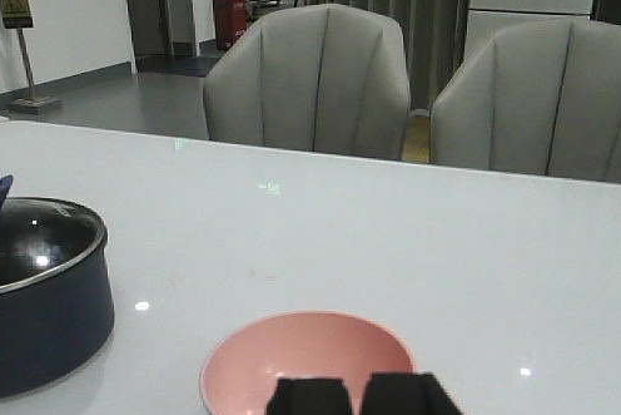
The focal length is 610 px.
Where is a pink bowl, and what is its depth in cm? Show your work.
Pixel: (293, 344)
Opposite edges: (204, 403), (395, 337)
Size in pixels = √((395 − 204)² + (403 − 337)²) = 202 px
Actual size ≈ 13.5 cm
Distance from the camera = focal length × actual size / size in pixels = 610 × 13.5 / 202 = 40.8 cm
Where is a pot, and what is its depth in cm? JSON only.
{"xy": [29, 311], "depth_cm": 42.4}
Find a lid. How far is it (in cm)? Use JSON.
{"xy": [38, 237], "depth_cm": 46.8}
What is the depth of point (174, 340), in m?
0.511
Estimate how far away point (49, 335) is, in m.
0.443
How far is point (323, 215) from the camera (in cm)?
75.6
